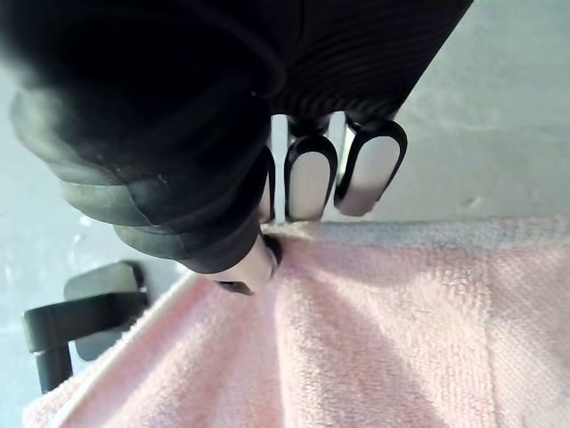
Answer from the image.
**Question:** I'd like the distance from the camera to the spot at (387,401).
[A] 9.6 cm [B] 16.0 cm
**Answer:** [A]

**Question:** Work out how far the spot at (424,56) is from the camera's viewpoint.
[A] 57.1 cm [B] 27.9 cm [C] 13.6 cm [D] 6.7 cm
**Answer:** [D]

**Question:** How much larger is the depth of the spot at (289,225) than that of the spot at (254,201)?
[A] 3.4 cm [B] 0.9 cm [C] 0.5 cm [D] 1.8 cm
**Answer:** [A]

